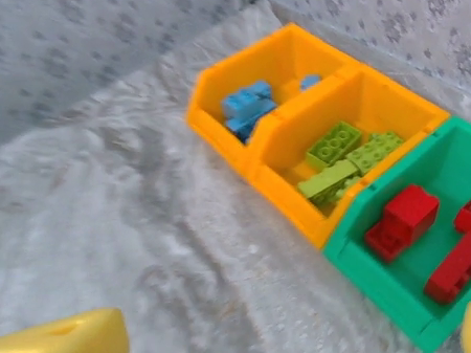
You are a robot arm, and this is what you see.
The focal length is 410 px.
Q: How far do I shift left or right to line up with the red lego near (467, 257) in cm? Round it. Use signs: + is right.
A: 15
Q: By how much should the gripper move forward to bring its tips level with the red lego near (467, 257) in cm? Round it.
A: 22
